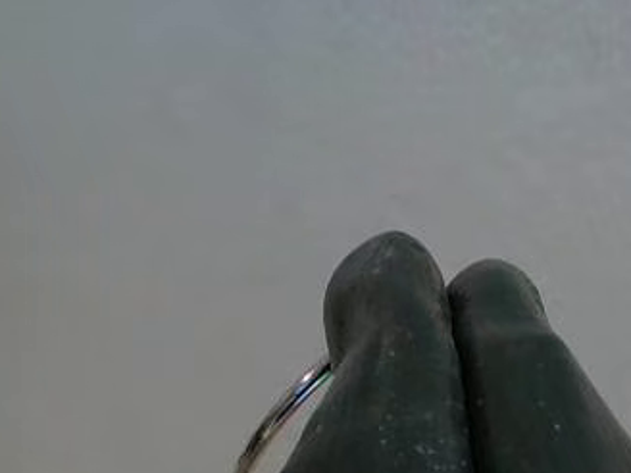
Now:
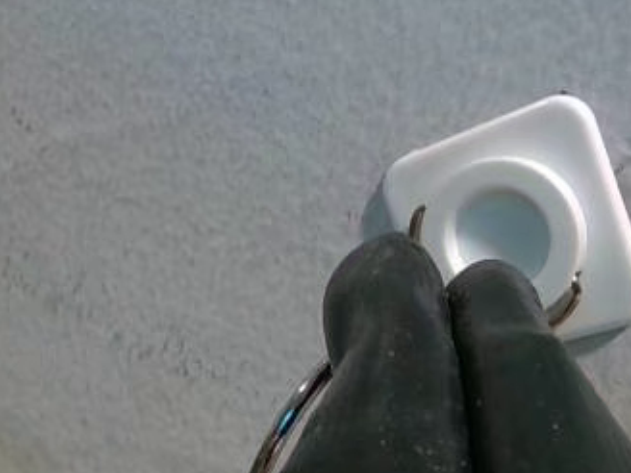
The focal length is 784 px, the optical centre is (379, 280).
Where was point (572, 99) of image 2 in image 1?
out of view
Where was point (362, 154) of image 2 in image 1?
out of view
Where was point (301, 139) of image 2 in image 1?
out of view
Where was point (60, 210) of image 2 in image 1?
out of view
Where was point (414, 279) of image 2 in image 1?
on the gripper
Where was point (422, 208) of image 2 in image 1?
out of view
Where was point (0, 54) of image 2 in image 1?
out of view
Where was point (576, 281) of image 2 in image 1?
out of view
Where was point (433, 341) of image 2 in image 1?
on the gripper
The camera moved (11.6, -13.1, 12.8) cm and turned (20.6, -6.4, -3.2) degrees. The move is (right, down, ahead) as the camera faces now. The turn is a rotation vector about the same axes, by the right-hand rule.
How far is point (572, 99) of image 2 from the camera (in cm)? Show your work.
In image 1: out of view, so can't triangulate
Estimated depth: about 12.6 cm
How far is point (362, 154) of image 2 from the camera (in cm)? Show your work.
In image 1: out of view, so can't triangulate
Estimated depth: about 14.8 cm
